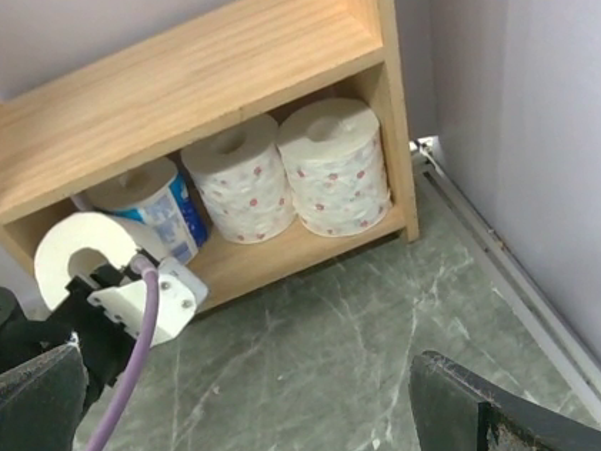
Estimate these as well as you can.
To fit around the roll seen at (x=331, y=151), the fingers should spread 103 mm.
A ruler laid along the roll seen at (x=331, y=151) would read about 151 mm.
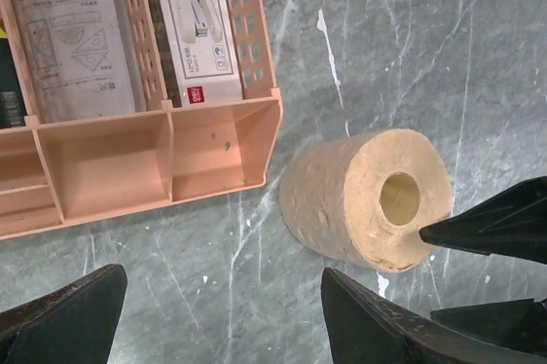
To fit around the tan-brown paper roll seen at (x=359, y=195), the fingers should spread 144 mm.
